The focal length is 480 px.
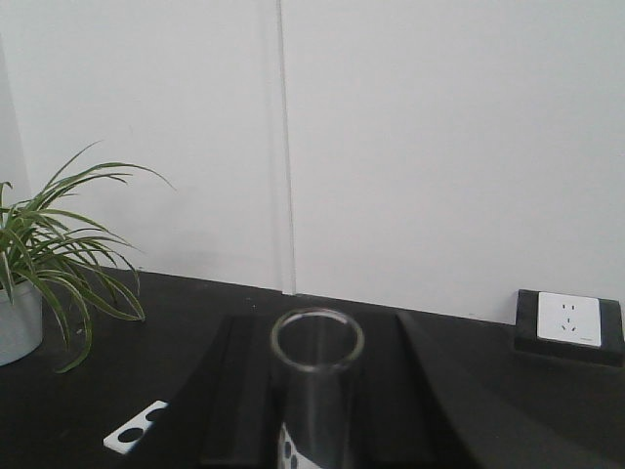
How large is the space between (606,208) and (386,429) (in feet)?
2.61

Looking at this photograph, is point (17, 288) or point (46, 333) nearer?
point (17, 288)

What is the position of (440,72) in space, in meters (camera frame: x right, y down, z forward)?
(0.208, -0.236, 0.785)

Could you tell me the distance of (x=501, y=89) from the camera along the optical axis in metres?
0.76

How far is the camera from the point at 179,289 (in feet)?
3.43

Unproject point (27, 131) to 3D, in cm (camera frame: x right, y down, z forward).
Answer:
(-70.7, -21.6, 120.5)

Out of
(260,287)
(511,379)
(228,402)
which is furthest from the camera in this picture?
(260,287)

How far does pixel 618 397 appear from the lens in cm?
64.2

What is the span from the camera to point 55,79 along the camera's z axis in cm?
112.4

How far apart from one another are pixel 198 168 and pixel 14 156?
1.754 feet

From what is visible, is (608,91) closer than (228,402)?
No

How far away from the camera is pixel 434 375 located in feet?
0.28

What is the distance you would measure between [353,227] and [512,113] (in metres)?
0.34

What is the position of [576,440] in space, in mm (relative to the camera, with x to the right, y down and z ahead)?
(311, 261, 572)

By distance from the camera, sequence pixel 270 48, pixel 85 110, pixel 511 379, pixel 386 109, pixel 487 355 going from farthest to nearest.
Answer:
pixel 85 110 → pixel 270 48 → pixel 386 109 → pixel 487 355 → pixel 511 379

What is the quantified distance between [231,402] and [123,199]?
1141 millimetres

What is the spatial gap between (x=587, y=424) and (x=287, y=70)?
713 mm

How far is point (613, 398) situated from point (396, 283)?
37.7 cm

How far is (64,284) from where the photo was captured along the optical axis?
0.74 meters

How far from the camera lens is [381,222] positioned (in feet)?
2.92

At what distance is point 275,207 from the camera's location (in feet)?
3.19

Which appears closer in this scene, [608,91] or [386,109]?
[608,91]

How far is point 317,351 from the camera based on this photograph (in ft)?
0.30
